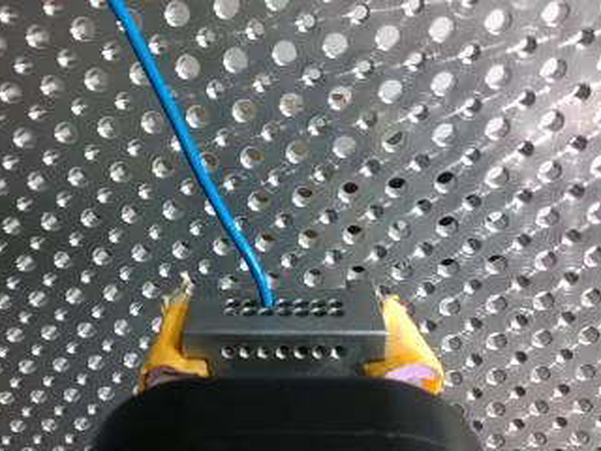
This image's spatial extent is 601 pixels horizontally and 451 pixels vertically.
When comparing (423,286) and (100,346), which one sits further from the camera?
(100,346)

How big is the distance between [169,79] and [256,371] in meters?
0.150

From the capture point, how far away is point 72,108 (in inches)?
9.49

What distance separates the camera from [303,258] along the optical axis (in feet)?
0.850

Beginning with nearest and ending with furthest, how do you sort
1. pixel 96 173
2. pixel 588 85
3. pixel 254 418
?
pixel 254 418 < pixel 588 85 < pixel 96 173

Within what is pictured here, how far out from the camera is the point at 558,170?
23.5cm

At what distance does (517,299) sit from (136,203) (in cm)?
17.8

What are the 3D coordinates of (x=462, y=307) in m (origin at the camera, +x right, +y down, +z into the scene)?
(0.074, 0.038, 0.262)

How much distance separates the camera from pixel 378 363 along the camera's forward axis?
0.402ft

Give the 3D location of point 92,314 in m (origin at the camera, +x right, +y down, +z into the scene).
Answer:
(-0.105, 0.045, 0.281)

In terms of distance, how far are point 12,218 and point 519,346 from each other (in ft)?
0.810

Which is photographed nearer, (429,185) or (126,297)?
(429,185)

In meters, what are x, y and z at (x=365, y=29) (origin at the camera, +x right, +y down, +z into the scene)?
(0.025, -0.075, 0.220)

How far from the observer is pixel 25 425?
31.4 centimetres

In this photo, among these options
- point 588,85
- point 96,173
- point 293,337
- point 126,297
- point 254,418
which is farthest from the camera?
point 126,297

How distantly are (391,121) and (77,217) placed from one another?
148mm

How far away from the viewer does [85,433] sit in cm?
31.1

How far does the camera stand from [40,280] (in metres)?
0.275

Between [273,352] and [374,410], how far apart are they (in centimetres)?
3.5

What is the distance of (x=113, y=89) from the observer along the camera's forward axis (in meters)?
0.236

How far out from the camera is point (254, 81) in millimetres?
231

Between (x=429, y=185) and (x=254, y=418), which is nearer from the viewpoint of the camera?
(x=254, y=418)

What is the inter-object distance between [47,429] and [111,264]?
0.391ft
